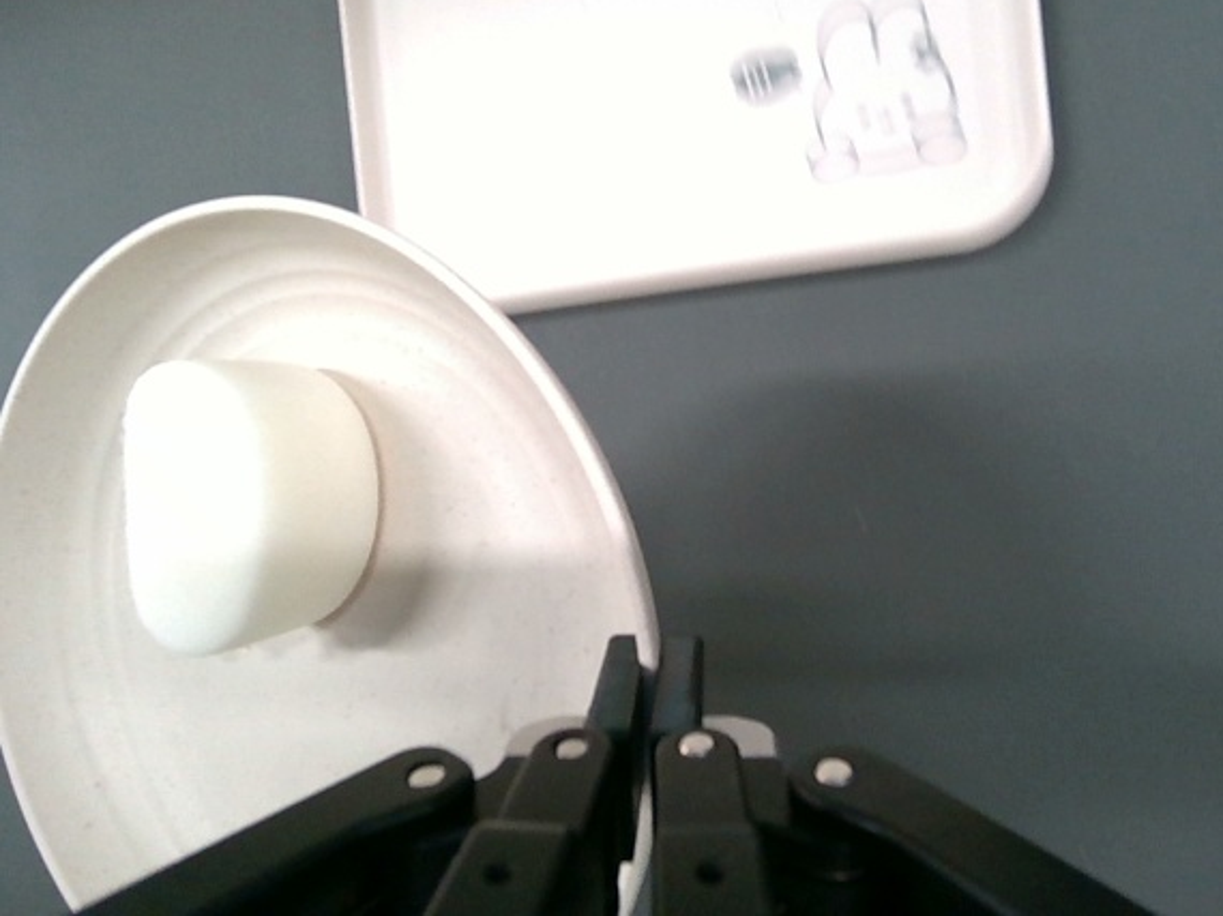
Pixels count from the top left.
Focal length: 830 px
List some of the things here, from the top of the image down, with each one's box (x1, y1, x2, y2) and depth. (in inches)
white round plate: [0, 197, 657, 907]; 7.0 in
white marshmallow: [122, 360, 380, 654]; 6.3 in

